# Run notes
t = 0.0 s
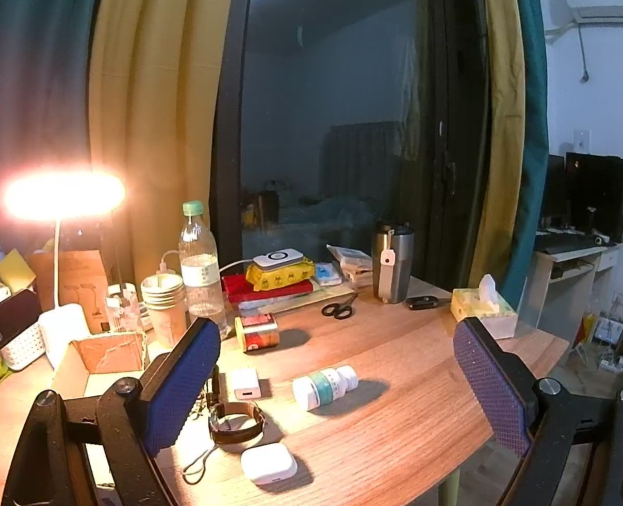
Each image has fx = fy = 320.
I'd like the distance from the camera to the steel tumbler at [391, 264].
599 mm.
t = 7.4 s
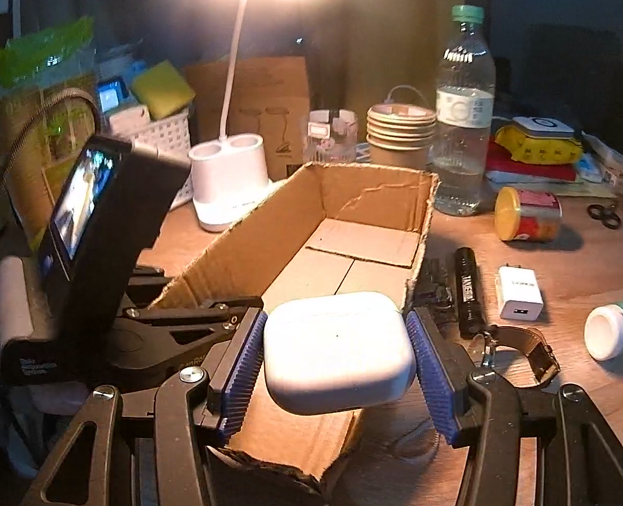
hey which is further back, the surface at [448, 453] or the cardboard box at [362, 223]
The cardboard box at [362, 223].
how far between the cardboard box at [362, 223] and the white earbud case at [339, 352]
235 mm.
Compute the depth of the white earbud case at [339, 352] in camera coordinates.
102 mm.
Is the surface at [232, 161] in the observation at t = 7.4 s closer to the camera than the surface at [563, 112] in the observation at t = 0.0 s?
Yes.
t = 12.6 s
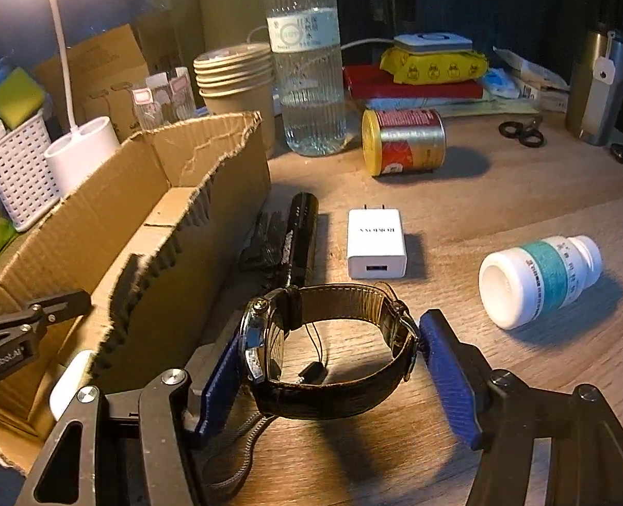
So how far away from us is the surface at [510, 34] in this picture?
425 mm.
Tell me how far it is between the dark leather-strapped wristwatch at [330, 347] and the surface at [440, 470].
87 mm.
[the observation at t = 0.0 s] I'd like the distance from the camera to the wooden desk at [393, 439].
317 mm.
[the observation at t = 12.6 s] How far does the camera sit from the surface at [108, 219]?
217 mm.
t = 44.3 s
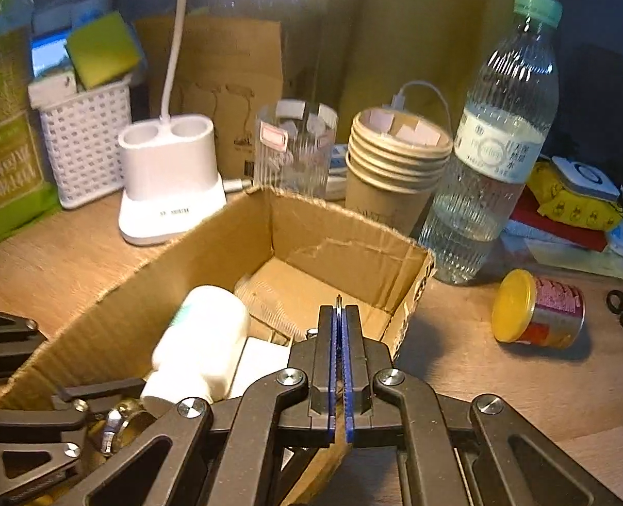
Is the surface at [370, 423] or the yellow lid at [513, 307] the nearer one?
The surface at [370, 423].
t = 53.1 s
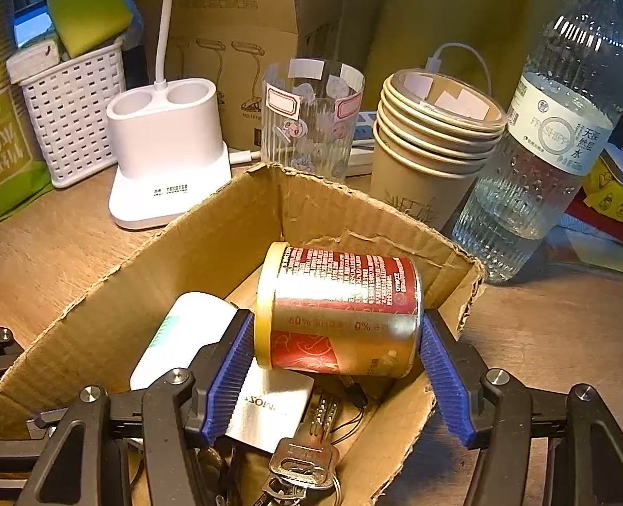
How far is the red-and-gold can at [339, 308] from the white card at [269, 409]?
61 mm.
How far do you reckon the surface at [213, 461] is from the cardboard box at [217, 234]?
111 mm.
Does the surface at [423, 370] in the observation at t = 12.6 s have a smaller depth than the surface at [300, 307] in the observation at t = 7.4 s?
No.
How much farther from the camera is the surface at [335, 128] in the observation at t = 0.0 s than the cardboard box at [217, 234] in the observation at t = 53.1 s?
729 mm.
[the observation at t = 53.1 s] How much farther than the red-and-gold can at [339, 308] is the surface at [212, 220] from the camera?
46 mm.
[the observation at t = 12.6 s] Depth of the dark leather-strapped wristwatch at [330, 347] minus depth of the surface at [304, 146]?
-131 mm.
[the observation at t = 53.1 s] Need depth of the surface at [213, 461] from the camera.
112 mm.
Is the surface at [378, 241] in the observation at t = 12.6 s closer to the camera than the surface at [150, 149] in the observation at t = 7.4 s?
No.
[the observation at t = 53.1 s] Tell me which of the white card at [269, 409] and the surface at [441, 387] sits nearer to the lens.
The surface at [441, 387].
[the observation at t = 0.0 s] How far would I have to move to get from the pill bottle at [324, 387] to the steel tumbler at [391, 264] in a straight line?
308 mm.
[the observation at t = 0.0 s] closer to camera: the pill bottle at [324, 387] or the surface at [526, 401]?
The surface at [526, 401].
